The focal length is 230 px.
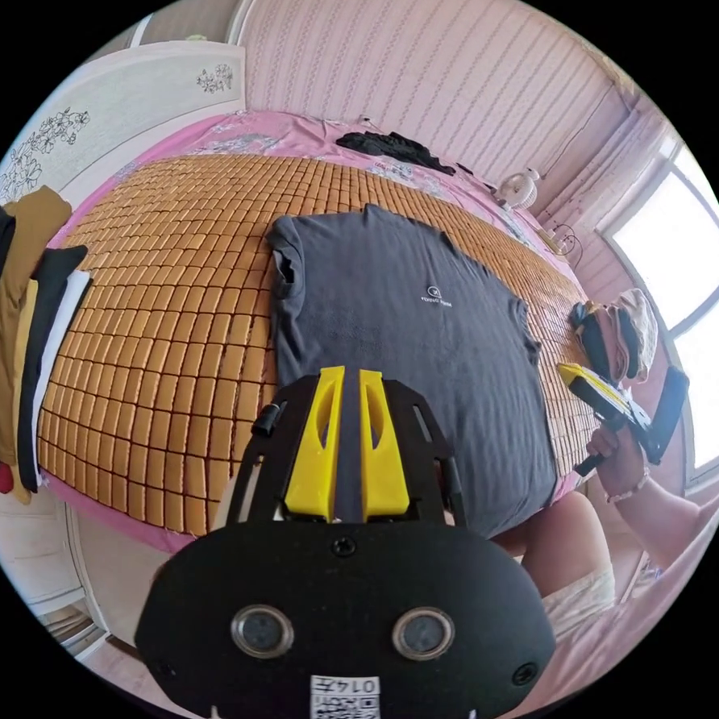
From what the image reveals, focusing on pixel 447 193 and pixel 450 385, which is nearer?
pixel 450 385

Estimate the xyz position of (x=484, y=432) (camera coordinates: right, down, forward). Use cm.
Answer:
(19.8, 11.3, 31.6)

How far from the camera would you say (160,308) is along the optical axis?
242 mm

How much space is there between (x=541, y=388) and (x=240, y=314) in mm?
604

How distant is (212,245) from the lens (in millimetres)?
316

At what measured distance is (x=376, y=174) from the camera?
64.6cm

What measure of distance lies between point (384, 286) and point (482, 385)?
0.238 metres

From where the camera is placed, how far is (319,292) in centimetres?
32.5

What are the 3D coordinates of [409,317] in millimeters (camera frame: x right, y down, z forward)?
(81, -69, 360)

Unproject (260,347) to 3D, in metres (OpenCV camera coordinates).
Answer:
(-0.123, -0.015, 0.265)

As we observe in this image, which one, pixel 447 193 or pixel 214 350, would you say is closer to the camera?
pixel 214 350

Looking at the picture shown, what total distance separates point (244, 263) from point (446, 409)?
382mm

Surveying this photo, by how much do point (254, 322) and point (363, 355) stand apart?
0.493 ft

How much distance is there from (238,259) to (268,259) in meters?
0.050

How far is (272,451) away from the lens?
7.2 centimetres

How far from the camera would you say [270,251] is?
0.342m

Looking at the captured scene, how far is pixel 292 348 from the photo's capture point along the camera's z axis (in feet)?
0.883

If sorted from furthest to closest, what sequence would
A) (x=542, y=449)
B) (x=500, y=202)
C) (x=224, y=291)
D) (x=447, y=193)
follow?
(x=500, y=202) → (x=447, y=193) → (x=542, y=449) → (x=224, y=291)

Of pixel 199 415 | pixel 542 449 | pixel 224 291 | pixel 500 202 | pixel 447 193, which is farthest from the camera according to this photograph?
pixel 500 202

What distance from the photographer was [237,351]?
252mm

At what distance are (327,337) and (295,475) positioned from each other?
9.47 inches

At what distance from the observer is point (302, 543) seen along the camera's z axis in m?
0.044

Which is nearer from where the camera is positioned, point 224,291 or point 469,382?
point 224,291
